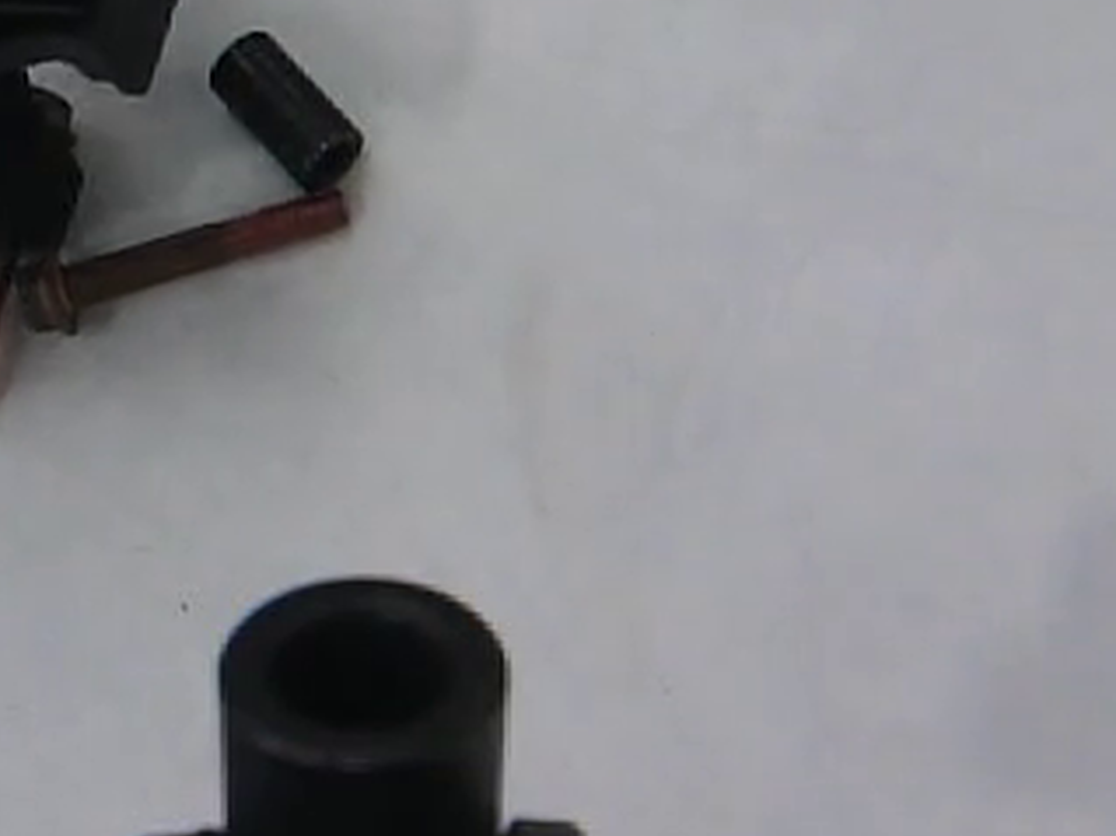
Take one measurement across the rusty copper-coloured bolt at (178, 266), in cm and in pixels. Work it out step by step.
Real span ≈ 7.4 cm
Edge pixels: (22, 305), (348, 225)
Span in pixels = √((348 − 22)² + (305 − 225)²) = 336 px
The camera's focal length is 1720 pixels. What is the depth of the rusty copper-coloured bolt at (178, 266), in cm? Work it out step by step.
Distance from the camera = focal length × real span / span in pixels = 1720 × 7.4 / 336 = 37.9 cm
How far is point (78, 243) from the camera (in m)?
0.39
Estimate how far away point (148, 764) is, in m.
0.36
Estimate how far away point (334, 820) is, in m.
0.10
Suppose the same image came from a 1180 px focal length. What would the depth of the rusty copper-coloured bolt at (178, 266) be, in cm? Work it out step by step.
Distance from the camera = focal length × real span / span in pixels = 1180 × 7.4 / 336 = 26.0 cm
